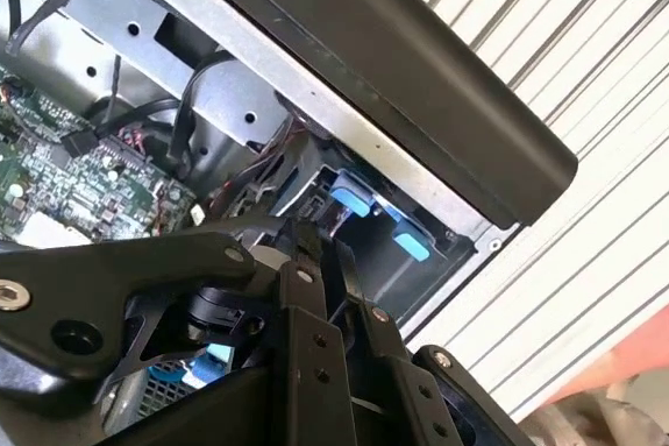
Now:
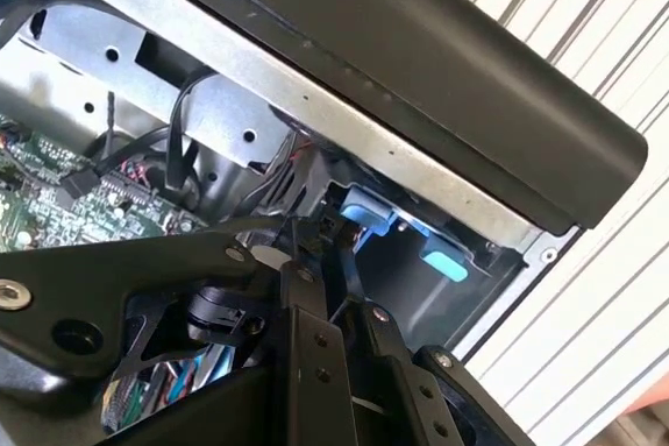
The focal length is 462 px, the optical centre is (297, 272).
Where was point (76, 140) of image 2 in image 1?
[76, 101]
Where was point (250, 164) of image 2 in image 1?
[248, 144]
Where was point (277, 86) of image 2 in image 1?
[291, 81]
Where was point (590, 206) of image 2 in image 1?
[529, 208]
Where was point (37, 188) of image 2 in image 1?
[34, 143]
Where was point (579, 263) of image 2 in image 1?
[524, 263]
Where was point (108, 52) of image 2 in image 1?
[130, 27]
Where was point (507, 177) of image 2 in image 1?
[468, 177]
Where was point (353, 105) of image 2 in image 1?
[350, 104]
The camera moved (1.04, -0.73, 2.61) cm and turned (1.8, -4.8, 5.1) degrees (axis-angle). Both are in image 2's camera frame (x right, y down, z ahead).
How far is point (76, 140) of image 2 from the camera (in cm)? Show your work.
Match in image 1: (76, 101)
Lens distortion: small
Corrected for the turn = (76, 101) rotated by (-1.8, 4.8, -5.1) degrees = (111, 141)
Disparity in x = 111 - 76 = 35 px
Pixels from centre = 111 - 297 = -186 px
Depth = (focal length * move right - pixels from centre * move ahead) / disparity = (462 * 1.04 - (-186) * 2.61) / 35 = (480.48 - (-485.46)) / 35 = 965.94 / 35 = 27.6 cm
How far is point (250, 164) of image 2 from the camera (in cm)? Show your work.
Match in image 1: (248, 144)
Lens distortion: small
Corrected for the turn = (248, 144) rotated by (-1.8, 4.8, -5.1) degrees = (277, 163)
Disparity in x = 277 - 250 = 27 px
Pixels from centre = 277 - 297 = -20 px
Depth = (focal length * move right - pixels from centre * move ahead) / disparity = (462 * 1.04 - (-20) * 2.61) / 27 = (480.48 - (-52.2)) / 27 = 532.68 / 27 = 19.7 cm
